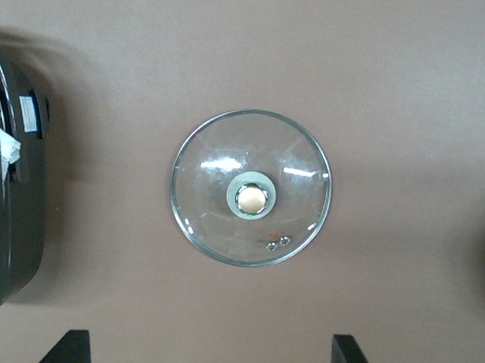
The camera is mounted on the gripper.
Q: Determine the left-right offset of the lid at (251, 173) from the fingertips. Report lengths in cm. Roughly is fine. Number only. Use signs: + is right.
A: +3
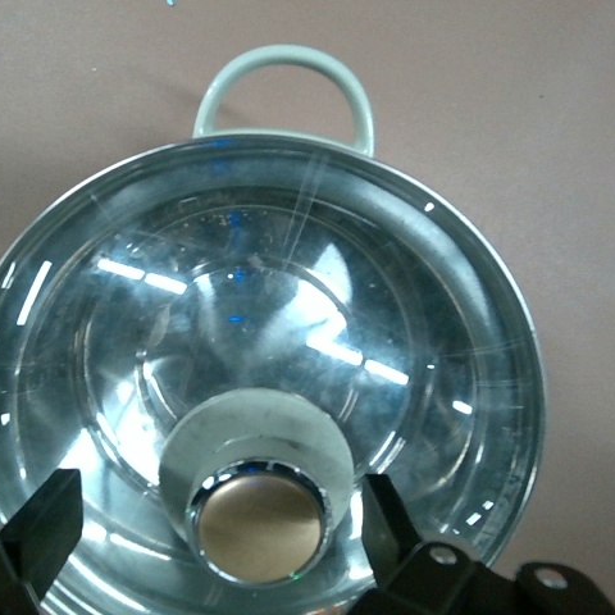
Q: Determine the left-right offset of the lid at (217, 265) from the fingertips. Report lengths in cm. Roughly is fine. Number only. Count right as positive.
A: -1
